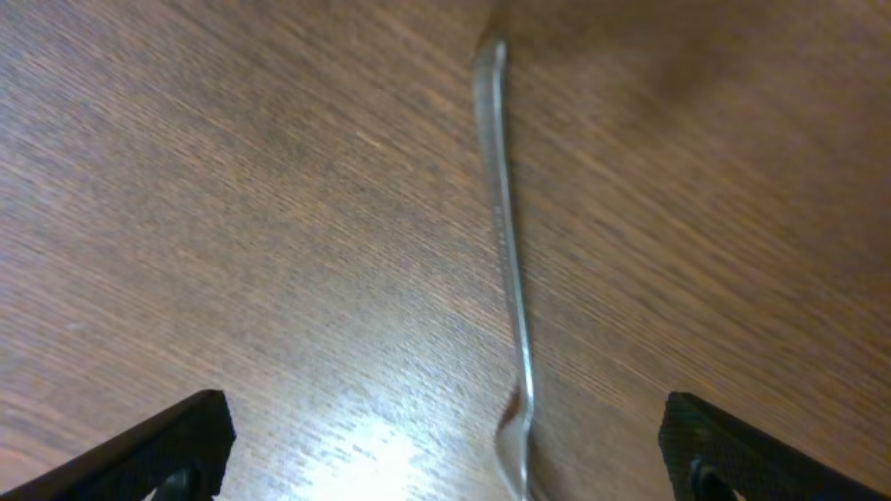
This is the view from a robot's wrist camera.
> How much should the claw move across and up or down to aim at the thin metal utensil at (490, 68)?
1.4 centimeters to the right and 6.4 centimeters up
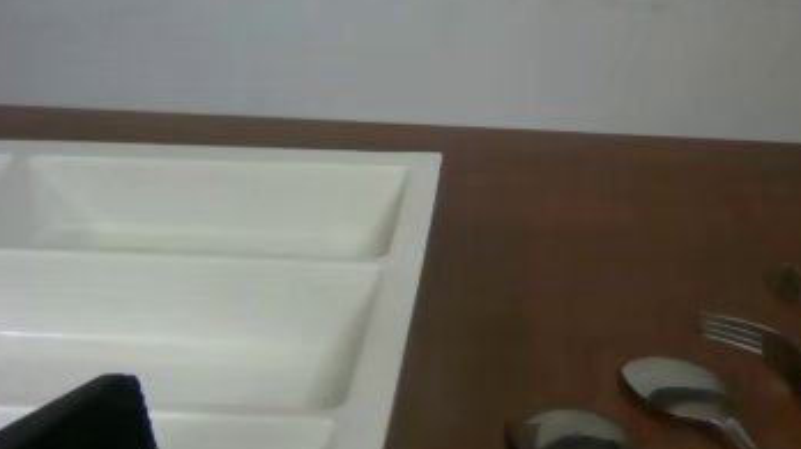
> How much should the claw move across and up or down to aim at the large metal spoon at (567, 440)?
3.0 centimeters to the right and 18.7 centimeters down
